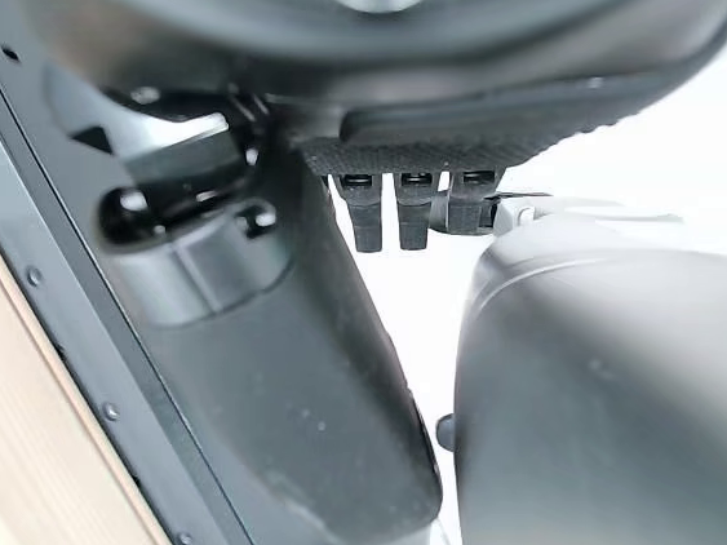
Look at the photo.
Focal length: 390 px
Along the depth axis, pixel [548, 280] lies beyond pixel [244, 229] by 3.8 centimetres.
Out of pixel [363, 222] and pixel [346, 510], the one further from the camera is pixel [363, 222].
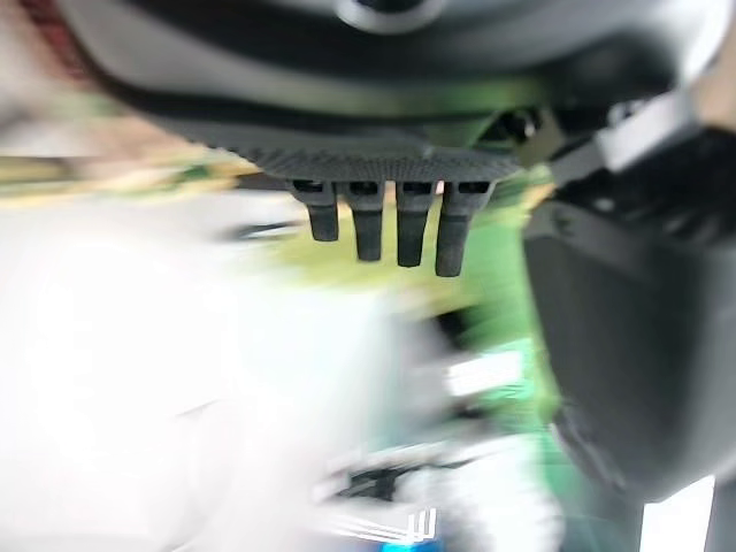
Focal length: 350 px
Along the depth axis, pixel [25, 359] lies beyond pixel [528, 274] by 61.4 centimetres.
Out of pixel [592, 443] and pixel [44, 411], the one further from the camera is pixel [44, 411].
